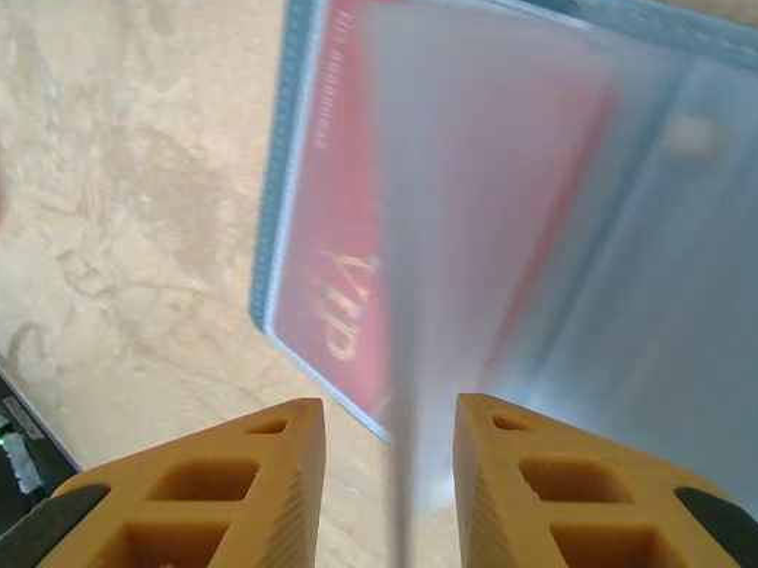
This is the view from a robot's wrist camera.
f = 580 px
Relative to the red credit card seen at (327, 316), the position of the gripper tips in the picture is lower.
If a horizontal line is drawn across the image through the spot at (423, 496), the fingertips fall above it.
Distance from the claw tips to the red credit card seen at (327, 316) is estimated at 0.05 m.
